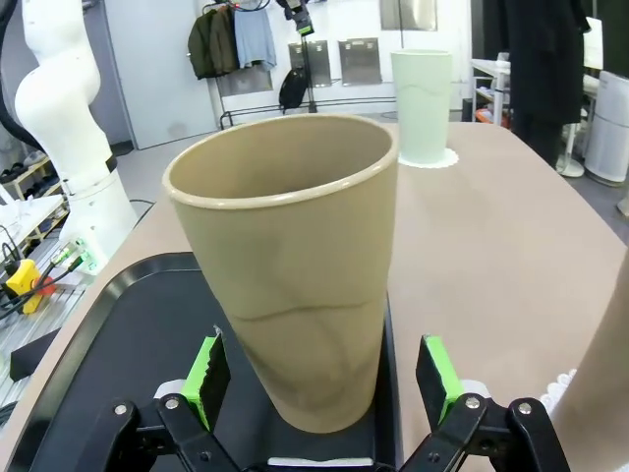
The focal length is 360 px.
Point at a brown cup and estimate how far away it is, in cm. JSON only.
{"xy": [285, 201], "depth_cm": 9.1}
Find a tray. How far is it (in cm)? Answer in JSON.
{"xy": [134, 343], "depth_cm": 26.0}
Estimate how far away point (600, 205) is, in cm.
187.2
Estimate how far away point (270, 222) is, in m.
0.09
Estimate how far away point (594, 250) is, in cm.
29.0
